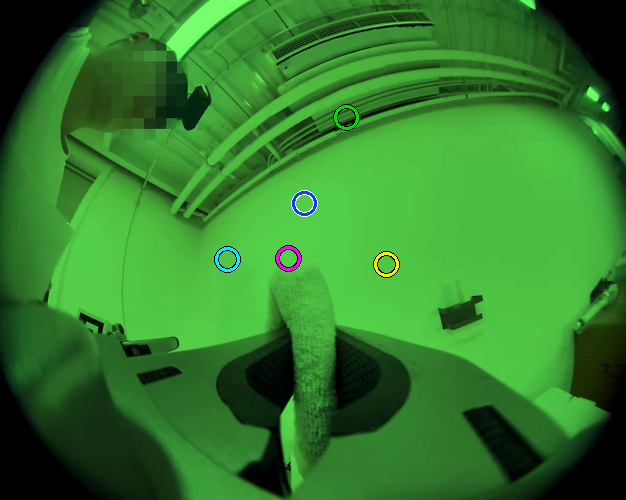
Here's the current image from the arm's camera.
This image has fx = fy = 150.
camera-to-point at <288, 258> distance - 102.4 centimeters
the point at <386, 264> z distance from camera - 72.4 centimeters
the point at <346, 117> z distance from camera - 110.2 centimeters
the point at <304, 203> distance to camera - 113.4 centimeters
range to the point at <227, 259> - 138.7 centimeters
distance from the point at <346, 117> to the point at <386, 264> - 140.6 centimeters
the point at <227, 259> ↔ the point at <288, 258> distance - 80.5 centimeters
